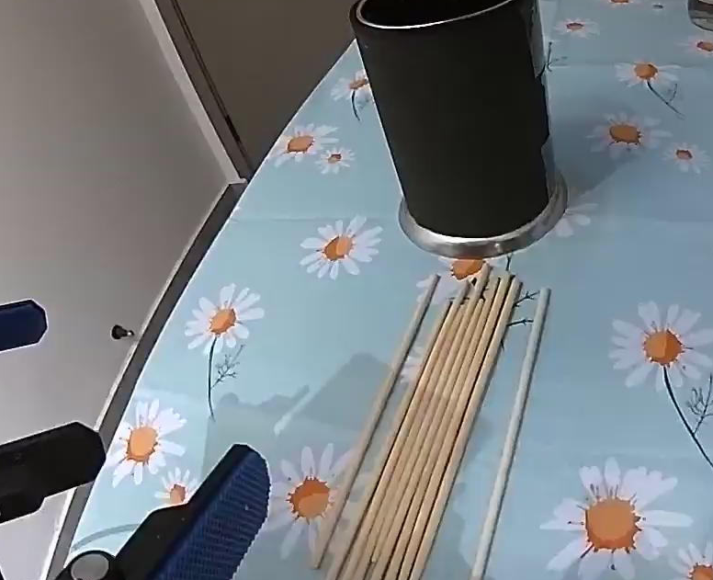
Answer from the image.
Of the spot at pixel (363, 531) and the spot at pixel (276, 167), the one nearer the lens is the spot at pixel (363, 531).
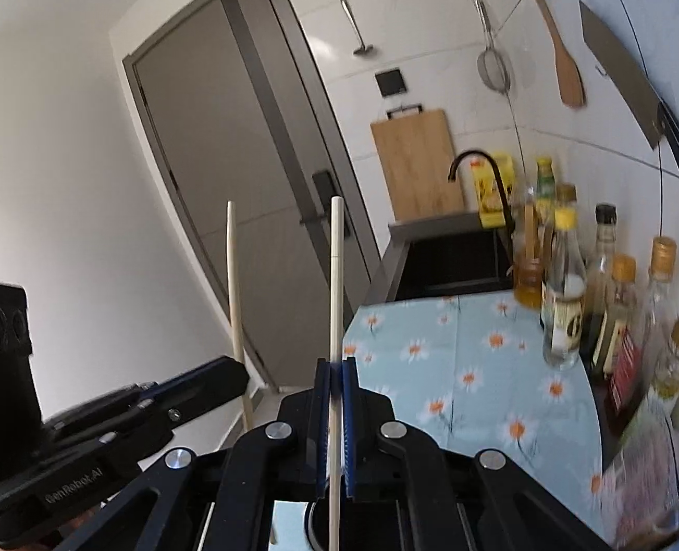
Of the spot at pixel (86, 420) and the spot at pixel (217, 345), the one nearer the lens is the spot at pixel (86, 420).
